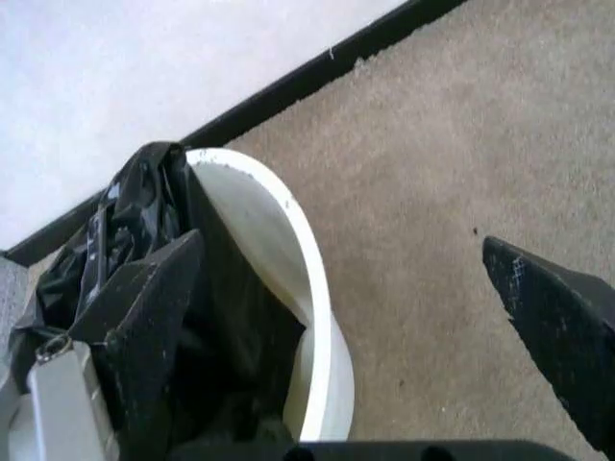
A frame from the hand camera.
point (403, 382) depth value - 16.3 inches
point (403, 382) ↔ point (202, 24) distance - 19.7 inches
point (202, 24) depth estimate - 19.3 inches
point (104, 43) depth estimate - 18.5 inches
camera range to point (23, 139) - 21.0 inches
